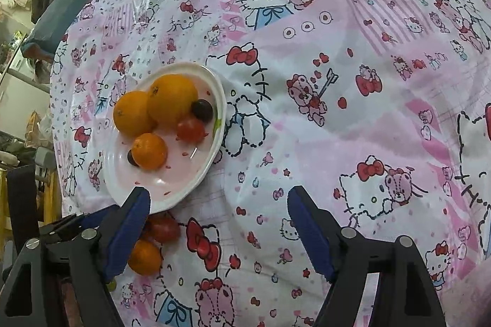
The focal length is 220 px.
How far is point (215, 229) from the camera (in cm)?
19.4
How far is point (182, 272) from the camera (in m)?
0.193
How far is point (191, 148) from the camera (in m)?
0.248
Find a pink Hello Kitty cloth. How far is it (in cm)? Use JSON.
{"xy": [351, 30], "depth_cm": 17.3}
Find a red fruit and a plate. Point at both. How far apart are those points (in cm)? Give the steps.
Red fruit: pixel (191, 129), depth ≈ 23.1 cm
Plate: pixel (188, 162), depth ≈ 24.1 cm
Offset in the image plane ≈ 3.7 cm
Depth offset = 24.1 − 23.1 = 1.0 cm
Distance = √(offset in the image plane² + depth offset²) = √(3.7² + 1.0²) = 3.8 cm
